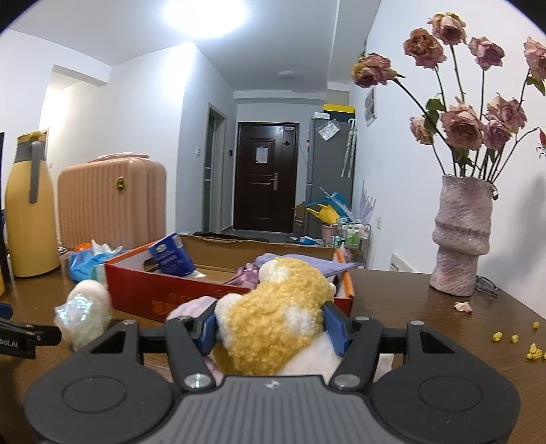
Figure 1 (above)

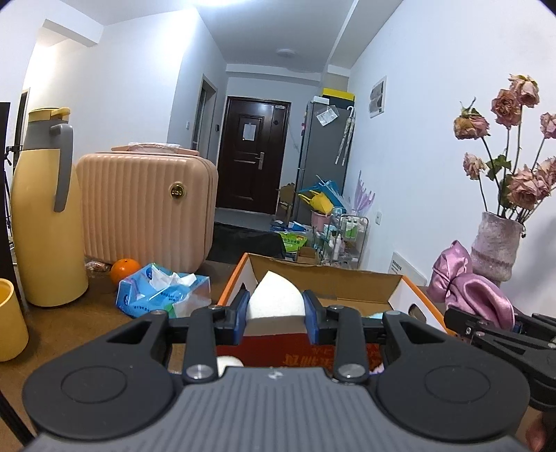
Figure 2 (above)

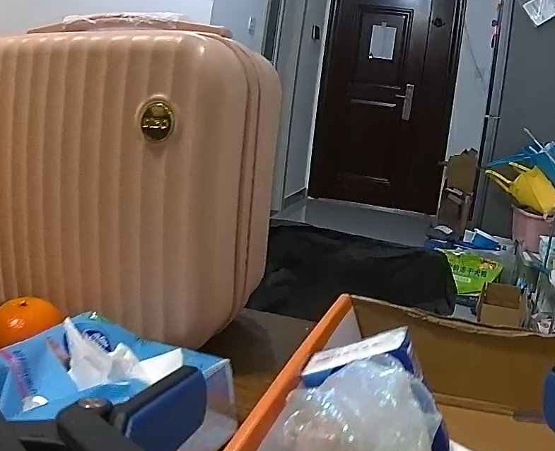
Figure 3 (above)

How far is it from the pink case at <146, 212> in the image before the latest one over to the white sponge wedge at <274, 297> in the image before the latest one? 0.39 m
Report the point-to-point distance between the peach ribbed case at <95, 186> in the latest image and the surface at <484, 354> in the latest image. 0.29 m
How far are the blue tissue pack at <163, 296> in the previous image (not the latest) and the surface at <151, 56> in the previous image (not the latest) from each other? 2.97 m
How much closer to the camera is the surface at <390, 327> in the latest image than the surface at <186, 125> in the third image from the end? 2.26 m
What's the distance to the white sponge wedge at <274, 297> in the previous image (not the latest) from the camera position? 0.14 m
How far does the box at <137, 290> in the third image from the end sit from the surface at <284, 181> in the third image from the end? 4.51 m
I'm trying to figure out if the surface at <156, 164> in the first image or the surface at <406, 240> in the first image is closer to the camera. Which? the surface at <156, 164> in the first image
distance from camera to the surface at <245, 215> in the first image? 4.85 m
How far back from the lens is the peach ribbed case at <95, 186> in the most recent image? 0.36 m
